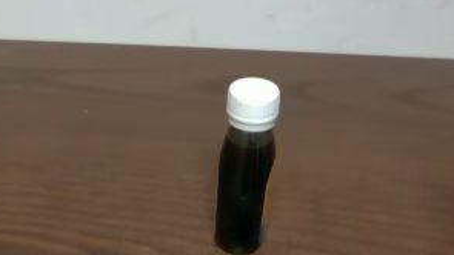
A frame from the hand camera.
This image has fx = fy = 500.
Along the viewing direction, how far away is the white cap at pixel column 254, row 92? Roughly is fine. It's roughly 28 cm from the lens.
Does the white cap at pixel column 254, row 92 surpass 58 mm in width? No.
